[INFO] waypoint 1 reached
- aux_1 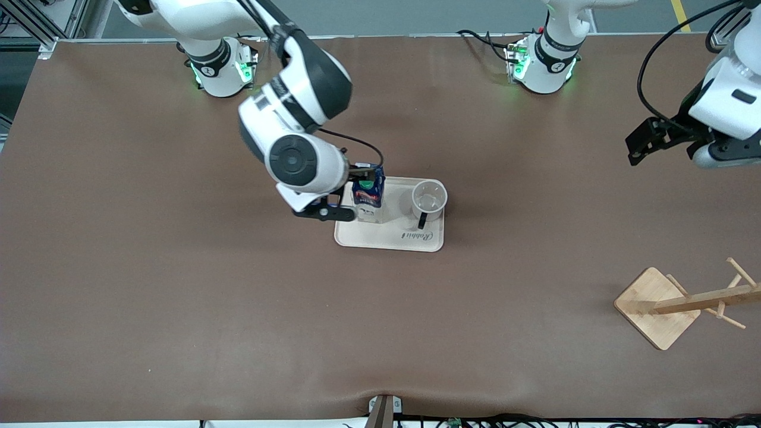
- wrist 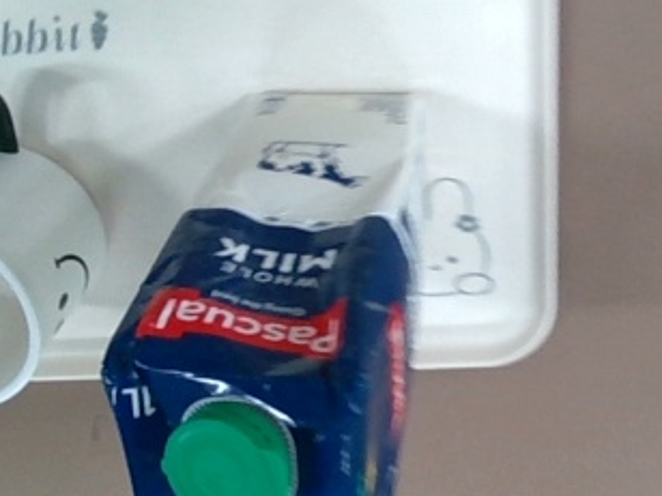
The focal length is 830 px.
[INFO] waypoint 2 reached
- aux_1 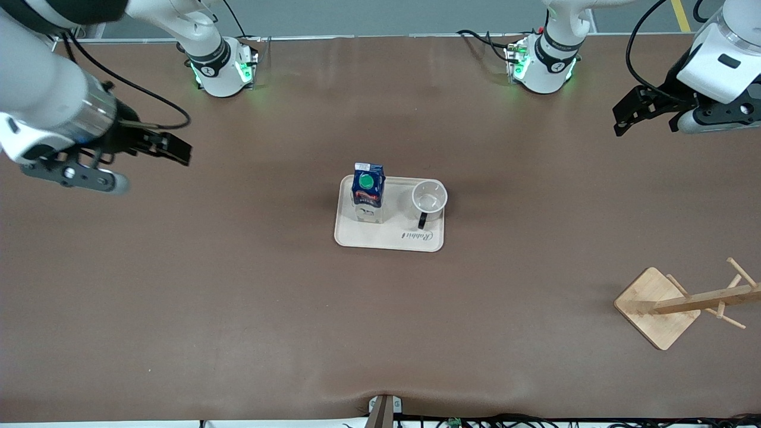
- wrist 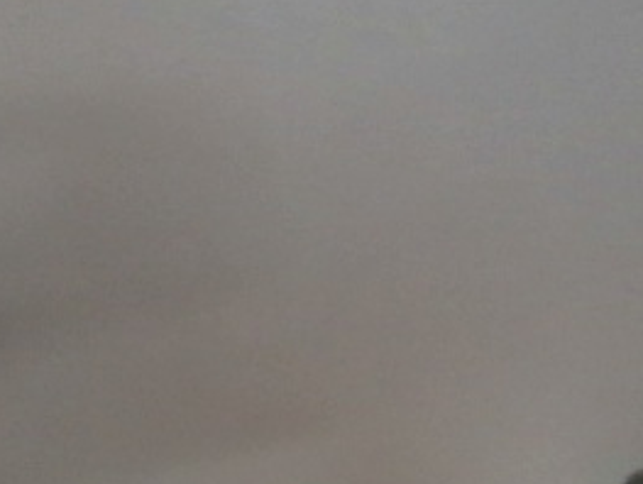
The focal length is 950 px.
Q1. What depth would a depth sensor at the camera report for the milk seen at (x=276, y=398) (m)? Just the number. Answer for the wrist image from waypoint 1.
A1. 0.21

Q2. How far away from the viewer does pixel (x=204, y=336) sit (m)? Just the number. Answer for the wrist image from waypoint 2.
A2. 0.64

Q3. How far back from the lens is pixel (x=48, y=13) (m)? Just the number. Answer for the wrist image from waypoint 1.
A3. 0.38

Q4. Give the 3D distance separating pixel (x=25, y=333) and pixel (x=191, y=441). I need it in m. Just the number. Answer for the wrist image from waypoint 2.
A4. 0.14

